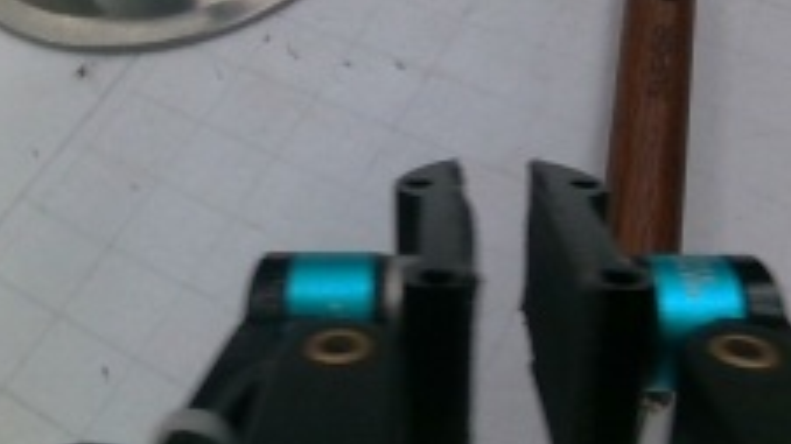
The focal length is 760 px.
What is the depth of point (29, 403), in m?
0.166
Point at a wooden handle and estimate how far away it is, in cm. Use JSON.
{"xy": [656, 89], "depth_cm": 18.0}
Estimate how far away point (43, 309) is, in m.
0.177
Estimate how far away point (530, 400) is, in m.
0.158
